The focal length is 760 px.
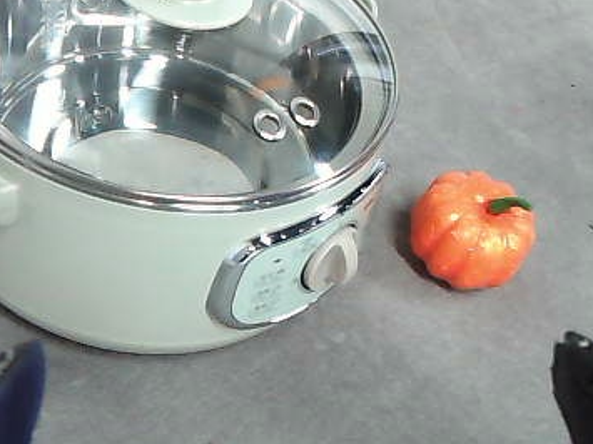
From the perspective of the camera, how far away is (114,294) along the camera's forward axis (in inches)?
13.87

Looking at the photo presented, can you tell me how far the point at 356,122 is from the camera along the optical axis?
1.352ft

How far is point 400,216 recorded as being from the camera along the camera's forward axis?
54.2 centimetres

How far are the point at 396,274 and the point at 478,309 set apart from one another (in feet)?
0.191

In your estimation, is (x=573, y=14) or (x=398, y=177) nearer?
(x=398, y=177)

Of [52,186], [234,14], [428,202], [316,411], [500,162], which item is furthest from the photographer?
[500,162]

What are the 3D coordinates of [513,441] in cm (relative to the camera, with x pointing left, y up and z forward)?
(-12.6, -12.7, 44.2)

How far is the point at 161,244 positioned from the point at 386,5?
0.477 m

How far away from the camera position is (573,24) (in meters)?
0.784

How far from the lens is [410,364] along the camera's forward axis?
1.512ft

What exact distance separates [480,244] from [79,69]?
27.6 centimetres

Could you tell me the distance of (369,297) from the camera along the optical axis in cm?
48.7

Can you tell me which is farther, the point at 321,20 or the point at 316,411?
the point at 321,20

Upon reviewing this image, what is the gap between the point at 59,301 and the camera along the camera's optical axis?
0.366m

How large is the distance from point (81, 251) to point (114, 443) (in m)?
0.113

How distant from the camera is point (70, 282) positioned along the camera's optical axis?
352 millimetres

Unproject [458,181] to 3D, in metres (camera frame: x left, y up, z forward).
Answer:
(-0.108, 0.027, 0.503)

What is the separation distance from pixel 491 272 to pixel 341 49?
0.171 metres

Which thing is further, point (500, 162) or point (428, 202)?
point (500, 162)

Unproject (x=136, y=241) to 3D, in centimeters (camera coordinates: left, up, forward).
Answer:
(6.9, -0.8, 32.6)

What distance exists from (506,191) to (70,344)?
0.291m

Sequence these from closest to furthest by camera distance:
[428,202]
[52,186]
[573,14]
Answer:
[52,186] < [428,202] < [573,14]

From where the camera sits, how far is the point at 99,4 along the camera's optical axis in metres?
0.462
